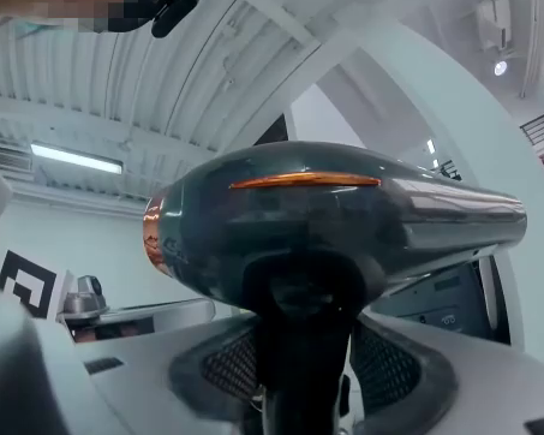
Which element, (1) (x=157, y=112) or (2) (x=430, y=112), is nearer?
(2) (x=430, y=112)

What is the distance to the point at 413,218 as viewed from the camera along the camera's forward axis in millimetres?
60

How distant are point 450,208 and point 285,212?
78 mm

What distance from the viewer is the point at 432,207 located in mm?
59

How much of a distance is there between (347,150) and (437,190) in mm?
47

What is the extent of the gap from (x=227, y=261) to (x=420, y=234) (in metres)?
0.08

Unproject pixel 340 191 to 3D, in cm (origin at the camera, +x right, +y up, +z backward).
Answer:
(2.5, 1.0, -6.4)

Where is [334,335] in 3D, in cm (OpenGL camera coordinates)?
(3.0, -6.2, -8.0)

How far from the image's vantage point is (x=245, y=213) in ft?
0.23

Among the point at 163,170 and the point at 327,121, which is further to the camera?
the point at 163,170

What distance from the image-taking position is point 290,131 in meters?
1.41

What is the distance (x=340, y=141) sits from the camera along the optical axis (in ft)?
6.75

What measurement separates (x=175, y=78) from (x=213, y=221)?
78.20 inches

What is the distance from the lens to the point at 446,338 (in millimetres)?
45

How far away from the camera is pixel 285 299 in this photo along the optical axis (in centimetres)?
7.9

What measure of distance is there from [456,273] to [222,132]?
7.670 feet

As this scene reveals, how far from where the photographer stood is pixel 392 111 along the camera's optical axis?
4.12 meters

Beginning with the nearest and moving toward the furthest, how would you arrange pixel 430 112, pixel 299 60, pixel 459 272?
1. pixel 430 112
2. pixel 459 272
3. pixel 299 60

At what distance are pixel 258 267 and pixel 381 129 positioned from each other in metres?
6.24

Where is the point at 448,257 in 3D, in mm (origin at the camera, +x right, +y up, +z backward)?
(84, -20, -61)

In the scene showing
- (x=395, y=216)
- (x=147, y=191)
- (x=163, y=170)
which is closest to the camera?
(x=395, y=216)

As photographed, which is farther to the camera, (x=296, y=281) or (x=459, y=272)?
(x=459, y=272)

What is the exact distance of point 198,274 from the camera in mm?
81
